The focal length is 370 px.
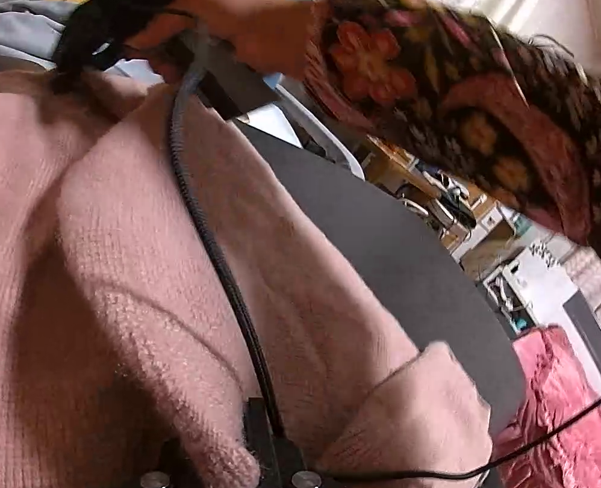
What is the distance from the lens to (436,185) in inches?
75.09

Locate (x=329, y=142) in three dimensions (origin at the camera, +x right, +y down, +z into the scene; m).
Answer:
(0.083, -0.273, 0.970)

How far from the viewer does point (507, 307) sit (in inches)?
97.62

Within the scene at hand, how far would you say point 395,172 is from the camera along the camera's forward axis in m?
1.350

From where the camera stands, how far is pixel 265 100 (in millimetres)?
201

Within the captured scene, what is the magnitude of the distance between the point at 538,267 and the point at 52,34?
3.134 metres

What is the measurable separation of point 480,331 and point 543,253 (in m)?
2.540

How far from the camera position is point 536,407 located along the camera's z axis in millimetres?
860

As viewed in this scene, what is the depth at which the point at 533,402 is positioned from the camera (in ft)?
2.877

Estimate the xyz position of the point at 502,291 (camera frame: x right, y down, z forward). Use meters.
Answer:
(1.577, 0.289, 2.554)

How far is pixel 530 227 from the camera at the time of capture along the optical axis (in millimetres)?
2719

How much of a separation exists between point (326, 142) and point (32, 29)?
75.9 cm

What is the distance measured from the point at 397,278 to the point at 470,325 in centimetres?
22.2

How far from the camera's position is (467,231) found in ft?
6.342

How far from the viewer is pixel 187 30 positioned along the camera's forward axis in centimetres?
19.6

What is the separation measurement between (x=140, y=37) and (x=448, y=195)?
190.1cm

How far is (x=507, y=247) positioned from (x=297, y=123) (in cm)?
233.0

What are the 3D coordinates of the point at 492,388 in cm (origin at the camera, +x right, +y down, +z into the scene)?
(30.9, 20.4, 49.2)
